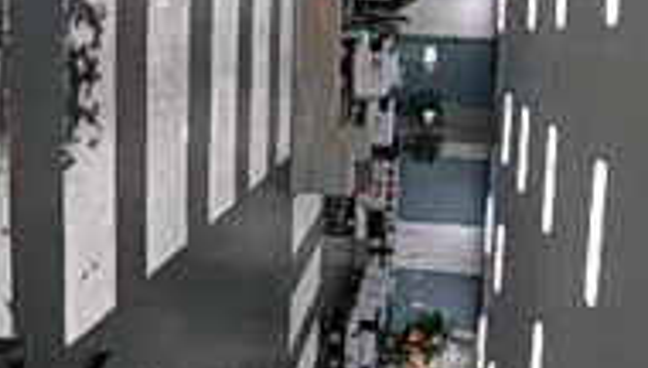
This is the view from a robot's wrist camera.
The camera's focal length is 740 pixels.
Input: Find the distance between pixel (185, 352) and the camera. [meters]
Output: 3.93 m
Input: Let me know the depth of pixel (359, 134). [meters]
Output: 8.65 m
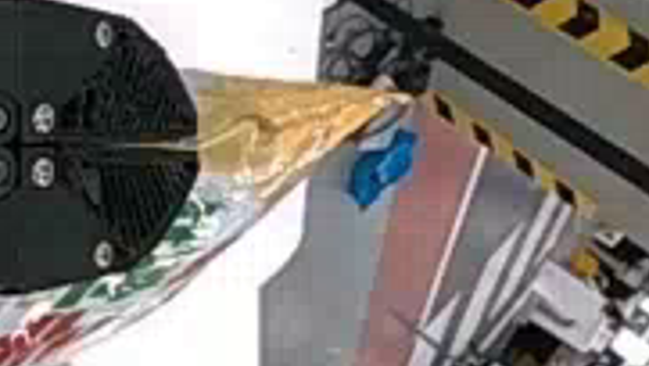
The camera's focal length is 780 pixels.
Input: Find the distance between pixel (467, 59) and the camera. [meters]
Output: 1.65 m
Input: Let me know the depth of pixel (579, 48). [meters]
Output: 2.34 m
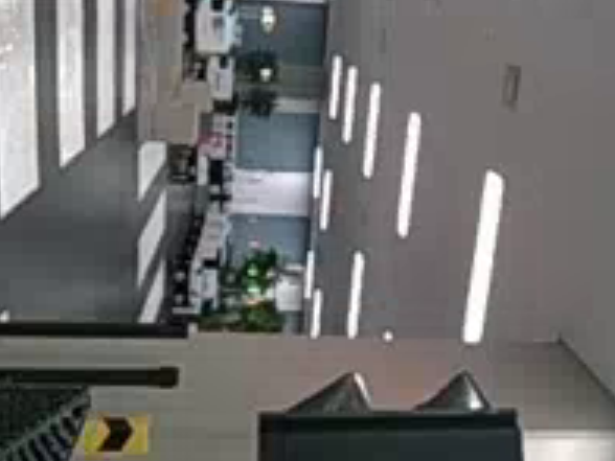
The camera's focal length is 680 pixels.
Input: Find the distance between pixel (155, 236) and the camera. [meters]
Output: 8.20 m
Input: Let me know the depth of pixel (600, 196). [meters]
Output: 3.05 m
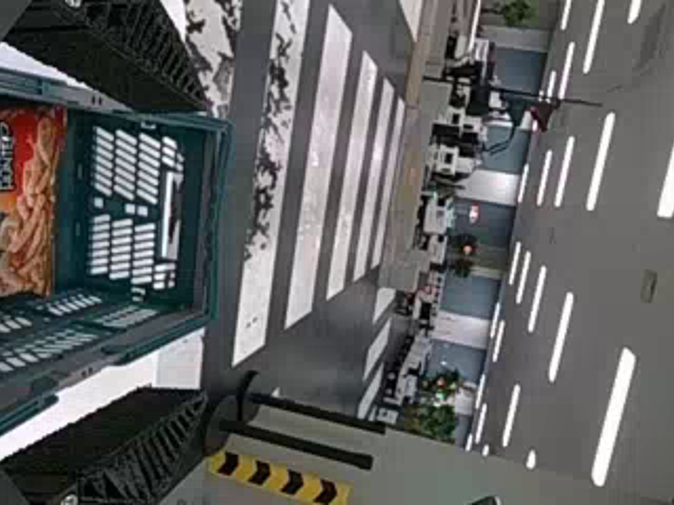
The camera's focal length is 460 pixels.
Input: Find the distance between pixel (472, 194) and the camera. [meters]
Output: 13.87 m
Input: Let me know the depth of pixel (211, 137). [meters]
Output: 0.45 m
